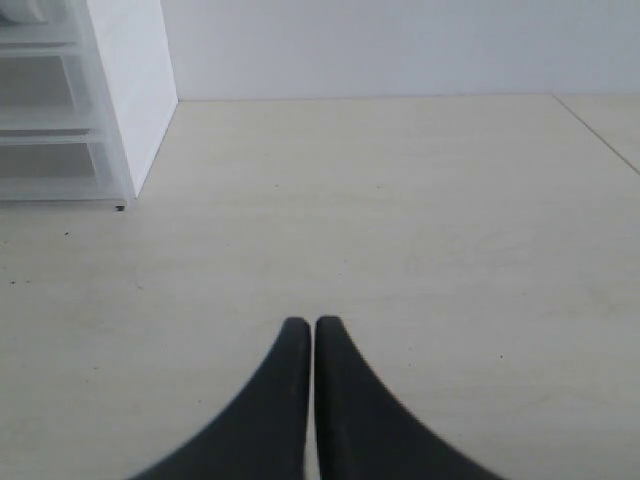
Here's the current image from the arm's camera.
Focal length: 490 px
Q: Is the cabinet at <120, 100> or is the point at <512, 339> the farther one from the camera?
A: The cabinet at <120, 100>
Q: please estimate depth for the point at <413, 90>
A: 65.9 centimetres
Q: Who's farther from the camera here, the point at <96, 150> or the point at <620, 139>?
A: The point at <620, 139>
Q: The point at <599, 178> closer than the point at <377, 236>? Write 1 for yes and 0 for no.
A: 0
